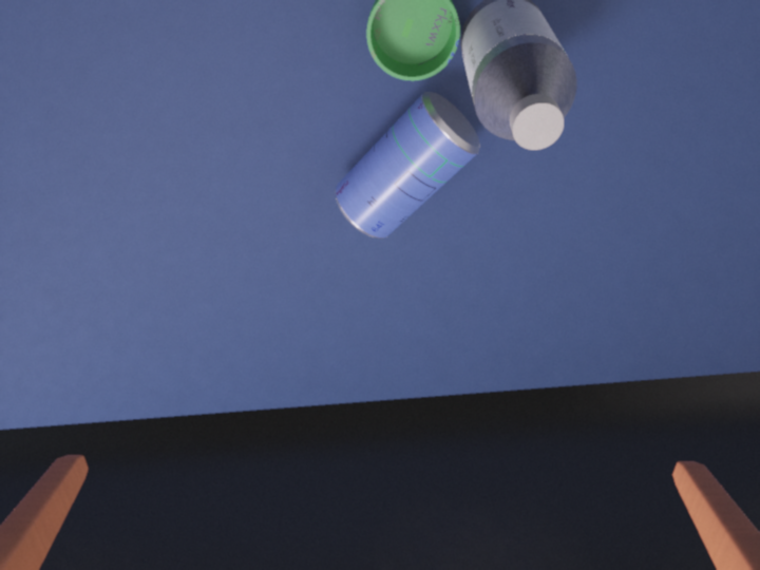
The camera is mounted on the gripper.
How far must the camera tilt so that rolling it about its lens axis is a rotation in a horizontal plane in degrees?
41
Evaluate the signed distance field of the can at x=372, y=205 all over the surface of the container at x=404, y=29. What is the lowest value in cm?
1.4
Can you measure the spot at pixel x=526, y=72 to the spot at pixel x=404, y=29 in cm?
13.9
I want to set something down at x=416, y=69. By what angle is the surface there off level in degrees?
87
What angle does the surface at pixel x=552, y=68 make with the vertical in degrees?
33
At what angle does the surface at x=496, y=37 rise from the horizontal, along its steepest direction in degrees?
90
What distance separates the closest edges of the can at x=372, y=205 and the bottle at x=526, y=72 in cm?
3.1
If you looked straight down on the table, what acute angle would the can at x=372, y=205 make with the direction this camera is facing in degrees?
39
